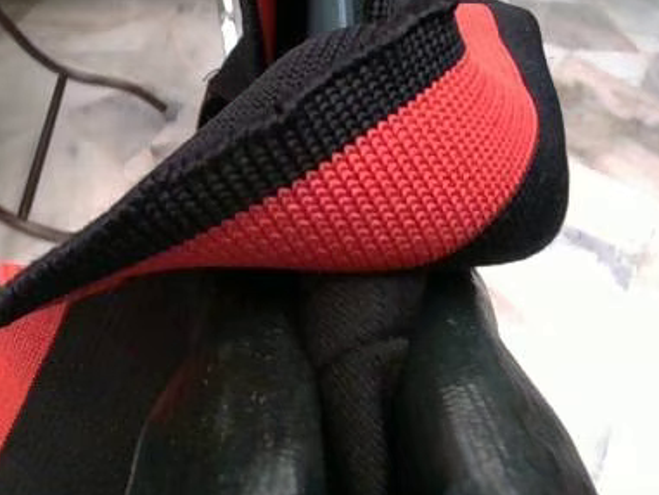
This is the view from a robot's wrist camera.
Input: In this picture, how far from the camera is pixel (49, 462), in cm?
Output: 9.9 cm
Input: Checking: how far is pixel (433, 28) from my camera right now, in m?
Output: 0.065 m
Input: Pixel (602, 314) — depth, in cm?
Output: 96.6 cm
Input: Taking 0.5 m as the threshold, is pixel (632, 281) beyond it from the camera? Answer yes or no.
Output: Yes
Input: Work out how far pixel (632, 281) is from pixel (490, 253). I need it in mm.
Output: 1021 mm
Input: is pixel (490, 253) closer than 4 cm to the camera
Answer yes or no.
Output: No
